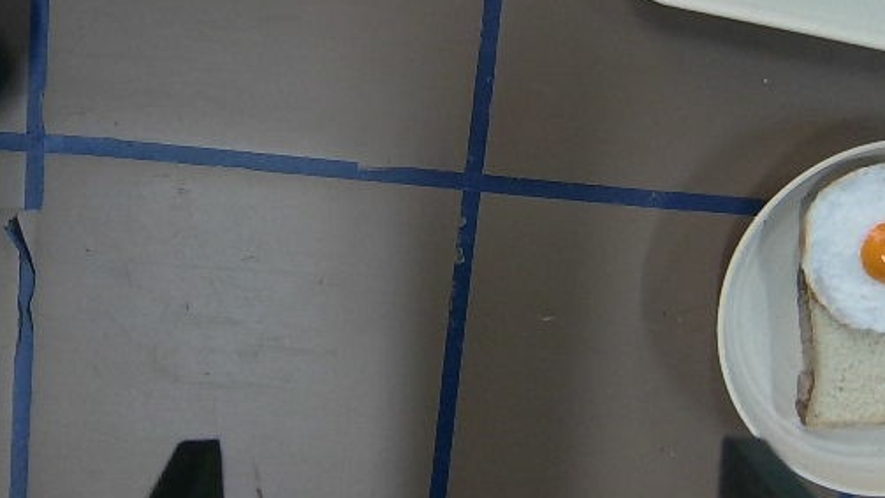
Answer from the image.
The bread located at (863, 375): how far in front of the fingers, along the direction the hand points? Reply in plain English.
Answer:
Looks like 282 millimeters.
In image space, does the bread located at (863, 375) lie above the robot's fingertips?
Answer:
Yes.
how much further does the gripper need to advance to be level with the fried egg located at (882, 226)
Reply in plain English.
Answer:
Still 270 millimeters.
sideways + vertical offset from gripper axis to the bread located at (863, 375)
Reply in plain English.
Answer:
It's 244 millimeters to the right and 89 millimeters down in the gripper's frame.
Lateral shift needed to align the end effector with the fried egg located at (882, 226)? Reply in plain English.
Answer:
Just about 243 millimeters to the right.
